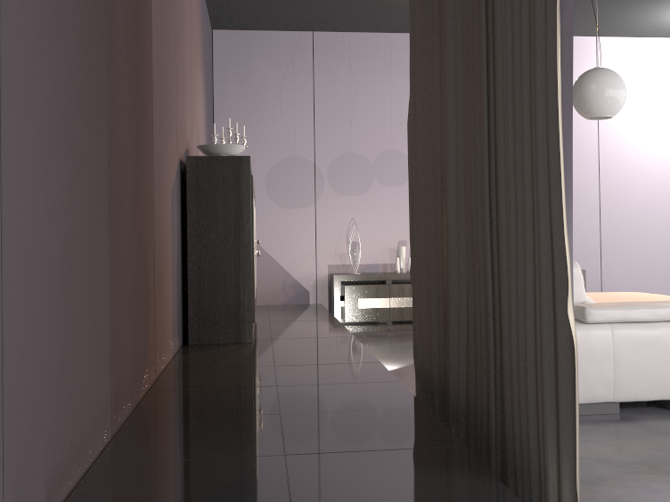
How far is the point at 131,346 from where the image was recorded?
109 inches

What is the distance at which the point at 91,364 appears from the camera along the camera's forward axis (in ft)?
6.96

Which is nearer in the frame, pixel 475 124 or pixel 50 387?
pixel 50 387

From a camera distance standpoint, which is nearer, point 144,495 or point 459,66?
point 144,495

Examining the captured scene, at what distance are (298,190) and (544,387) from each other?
6.11m

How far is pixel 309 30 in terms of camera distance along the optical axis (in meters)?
7.89

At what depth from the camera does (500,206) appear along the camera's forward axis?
2.30 m

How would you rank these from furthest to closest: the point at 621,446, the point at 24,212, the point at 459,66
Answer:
1. the point at 621,446
2. the point at 459,66
3. the point at 24,212

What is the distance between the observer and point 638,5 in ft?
23.3

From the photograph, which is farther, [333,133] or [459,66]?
[333,133]

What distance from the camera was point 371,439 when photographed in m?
2.29

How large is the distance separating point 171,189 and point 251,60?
411cm

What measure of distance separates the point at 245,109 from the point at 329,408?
18.2ft

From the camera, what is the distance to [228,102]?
785 centimetres

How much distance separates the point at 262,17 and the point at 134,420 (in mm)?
5531

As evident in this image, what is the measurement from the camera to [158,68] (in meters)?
3.58

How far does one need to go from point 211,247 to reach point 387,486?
2.86 meters

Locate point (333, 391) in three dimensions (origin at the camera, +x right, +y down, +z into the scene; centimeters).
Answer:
(0, 54, 304)

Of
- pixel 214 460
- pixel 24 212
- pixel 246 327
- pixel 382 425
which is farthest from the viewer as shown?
pixel 246 327

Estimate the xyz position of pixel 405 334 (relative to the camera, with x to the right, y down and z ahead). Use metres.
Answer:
(0.66, 0.78, 7.36)

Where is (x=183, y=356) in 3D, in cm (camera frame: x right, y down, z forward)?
(-77, 54, 406)

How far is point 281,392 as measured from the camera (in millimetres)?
3044

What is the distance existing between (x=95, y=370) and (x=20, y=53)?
3.17 ft
